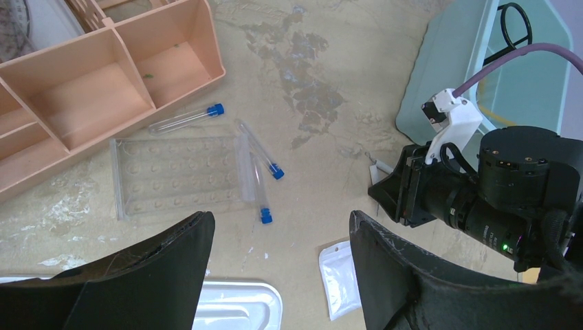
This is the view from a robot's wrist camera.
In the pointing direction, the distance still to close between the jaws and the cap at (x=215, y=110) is 0.195 metres.
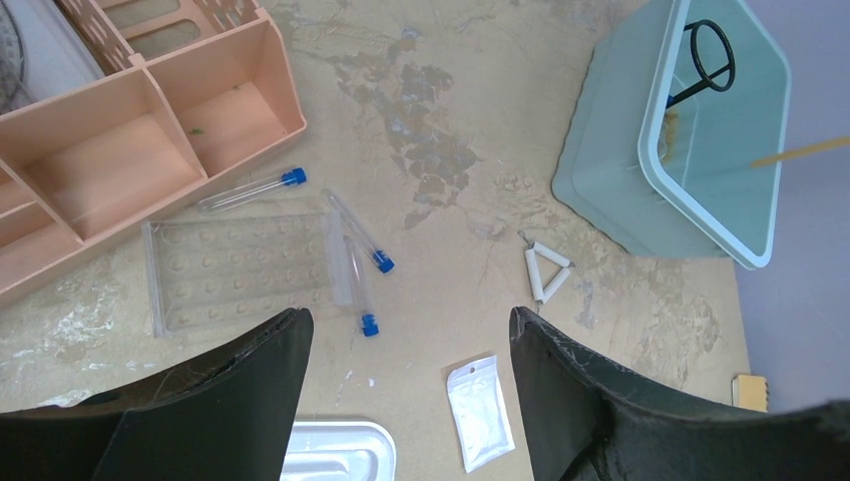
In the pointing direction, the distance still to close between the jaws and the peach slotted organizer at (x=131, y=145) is 0.156 metres.
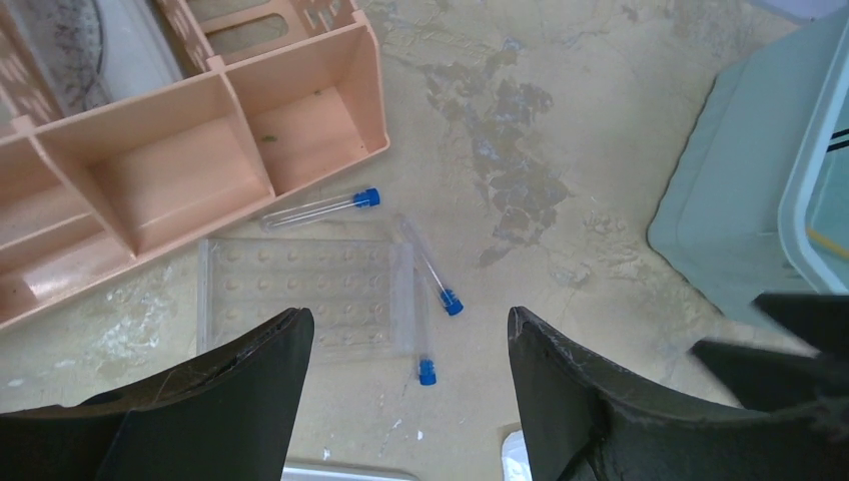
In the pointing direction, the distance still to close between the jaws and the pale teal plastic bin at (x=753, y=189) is 0.178 metres.
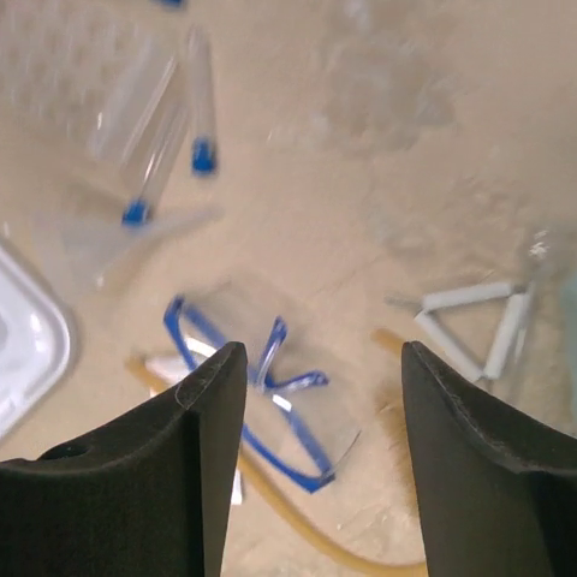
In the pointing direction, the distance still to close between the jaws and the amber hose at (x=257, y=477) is 0.039 metres.
